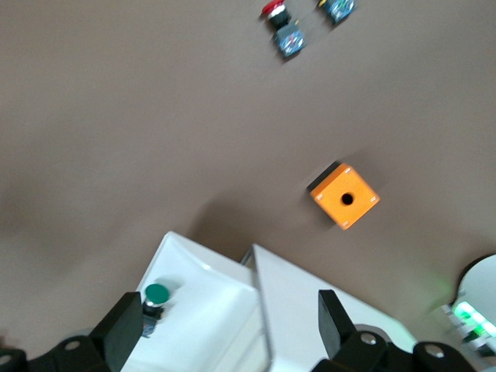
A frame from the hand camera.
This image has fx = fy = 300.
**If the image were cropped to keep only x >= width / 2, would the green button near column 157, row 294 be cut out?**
yes

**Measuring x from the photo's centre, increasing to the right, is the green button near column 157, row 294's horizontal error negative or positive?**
negative

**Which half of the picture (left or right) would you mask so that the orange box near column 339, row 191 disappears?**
right

